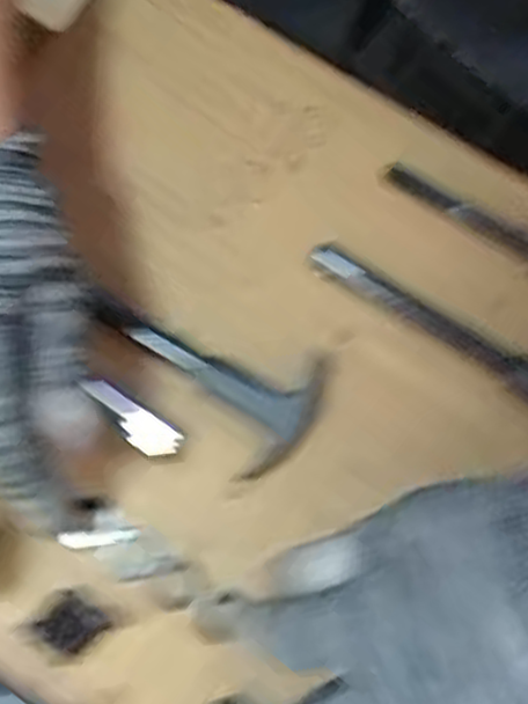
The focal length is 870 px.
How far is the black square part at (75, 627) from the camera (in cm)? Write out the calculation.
Opposite edges: (92, 603), (48, 647)
True span ~ 2.3 cm
Span in the image = sqrt((92 - 48)**2 + (647 - 603)**2) = 62 px
Depth = focal length * true span / span in the image = 870 * 2.3 / 62 = 32.3 cm
